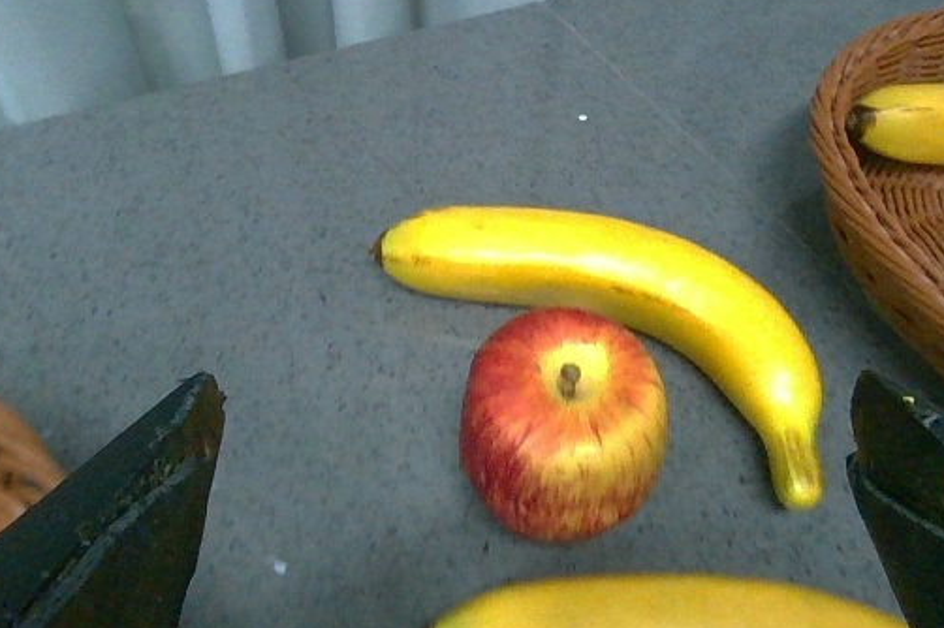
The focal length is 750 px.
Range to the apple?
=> The camera is 22.6 cm from the apple.
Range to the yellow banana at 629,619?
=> The camera is 20.7 cm from the yellow banana at 629,619.
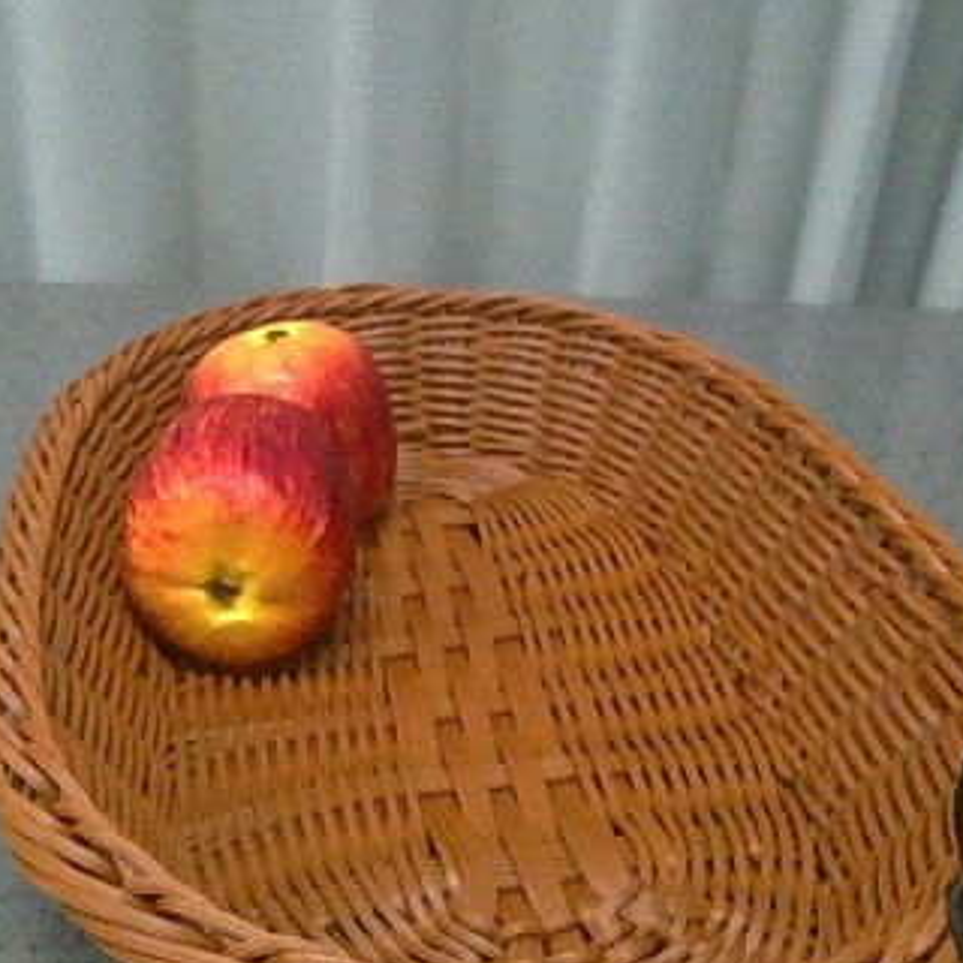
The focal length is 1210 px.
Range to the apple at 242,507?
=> The camera is 31.0 cm from the apple at 242,507.
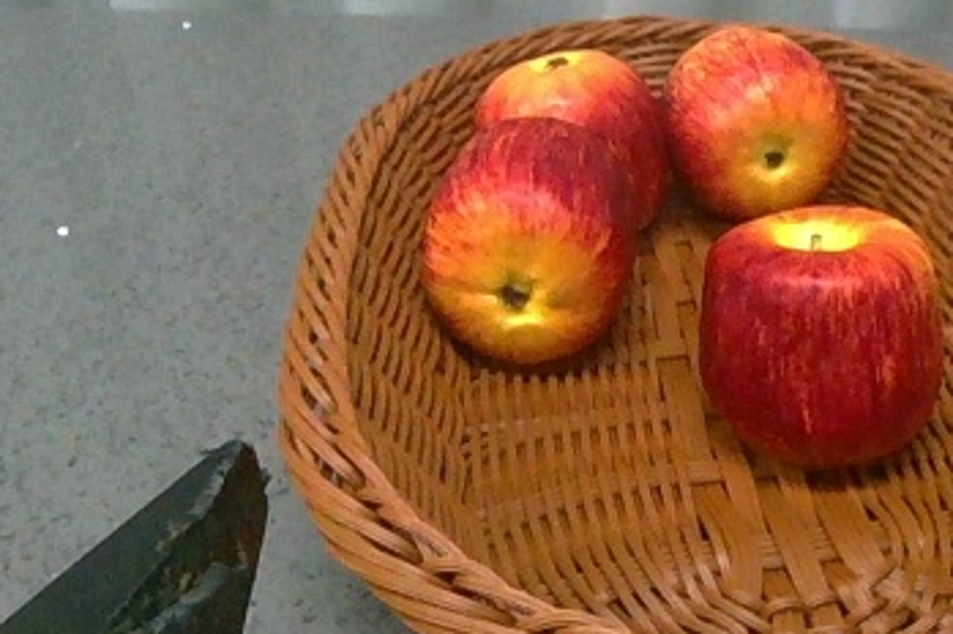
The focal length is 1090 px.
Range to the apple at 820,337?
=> The camera is 26.8 cm from the apple at 820,337.
